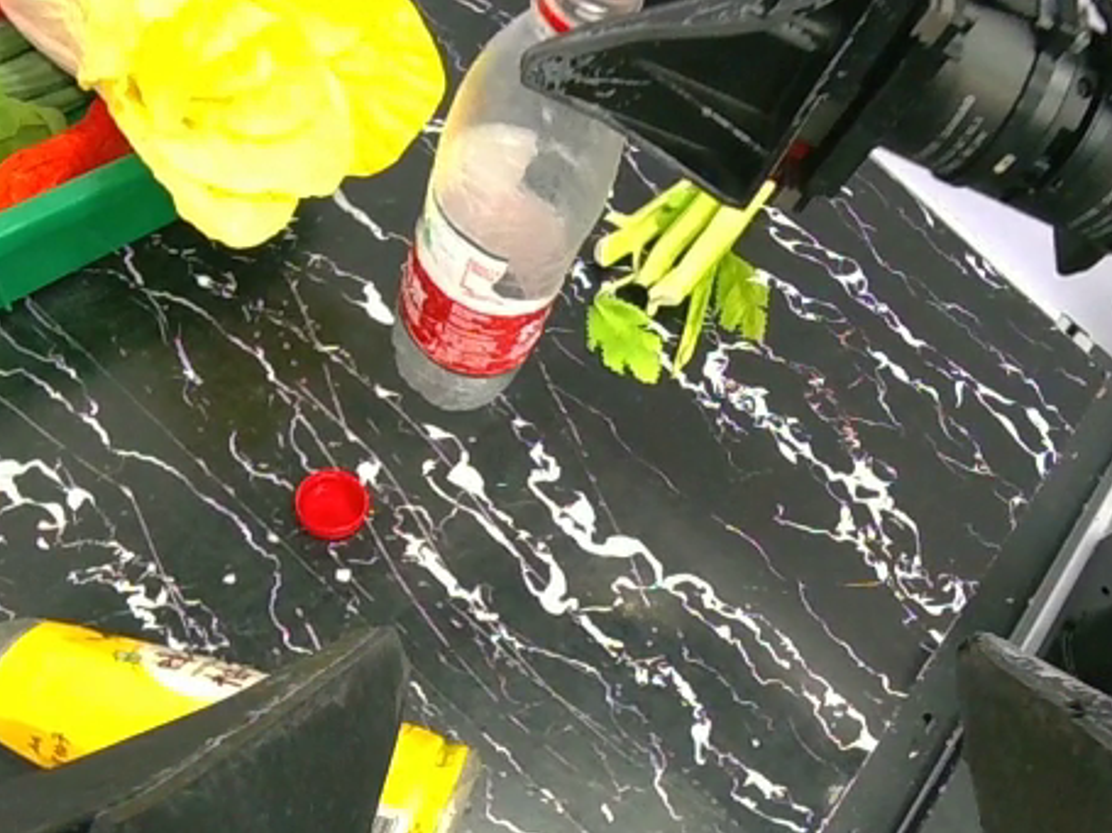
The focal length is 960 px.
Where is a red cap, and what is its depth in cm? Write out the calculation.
Position in the image: (333, 504)
Edge pixels: (294, 505), (370, 505)
Apparent span = 370 − 294 = 76 px
Actual span ≈ 3.4 cm
Depth = focal length × actual span / apparent span = 960 × 3.4 / 76 = 42.9 cm
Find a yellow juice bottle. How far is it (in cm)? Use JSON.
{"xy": [91, 687], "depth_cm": 34.2}
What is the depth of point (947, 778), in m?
0.521
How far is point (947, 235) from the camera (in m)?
0.712
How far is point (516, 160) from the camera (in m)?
0.322
